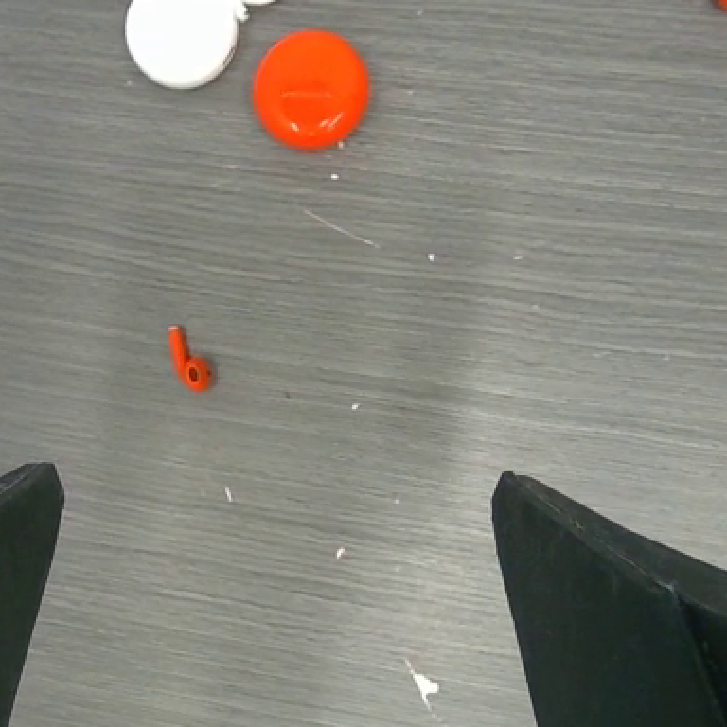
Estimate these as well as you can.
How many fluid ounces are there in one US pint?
16 fluid ounces
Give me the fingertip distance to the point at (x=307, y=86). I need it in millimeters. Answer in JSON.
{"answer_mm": 215}
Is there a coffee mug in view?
No, there is no coffee mug in view.
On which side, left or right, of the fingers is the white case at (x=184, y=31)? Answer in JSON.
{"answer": "left"}
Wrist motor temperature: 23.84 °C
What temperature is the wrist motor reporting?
The wrist motor is reporting 23.84 °C.
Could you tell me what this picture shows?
A gripper's two dark fingers reach over a grey, streaky surface with a small orange-red earbud, a round orange-red case and a round white case on it.
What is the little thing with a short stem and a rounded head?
An earbud
